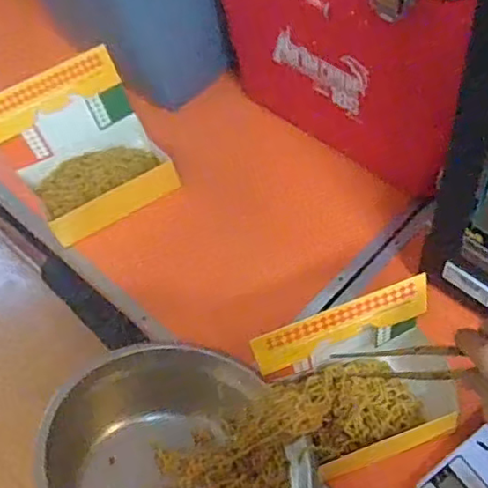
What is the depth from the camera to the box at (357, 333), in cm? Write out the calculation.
Edges: (252, 356), (428, 288)
True span parallel to the image plane ≈ 18.4 cm
Span in pixels = √((428 − 252)² + (356 − 288)²) = 189 px
Focal length ≈ 590 px
Distance from the camera = focal length × true span ÷ span in pixels = 590 × 18.4 ÷ 189 = 57.4 cm
